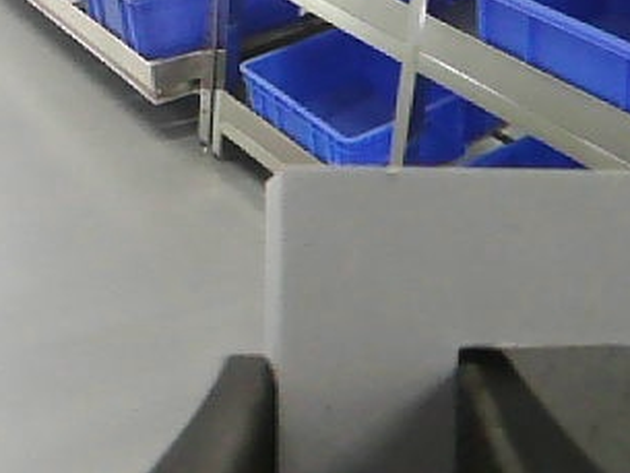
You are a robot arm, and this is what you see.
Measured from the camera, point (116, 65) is 2.47 metres away.
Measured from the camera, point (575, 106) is 1.47 metres away.
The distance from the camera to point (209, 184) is 2.31 metres.
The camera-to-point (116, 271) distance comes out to 1.99 metres.
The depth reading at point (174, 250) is 2.07 metres.
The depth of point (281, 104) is 2.14 metres.
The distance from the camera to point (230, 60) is 2.32 metres.
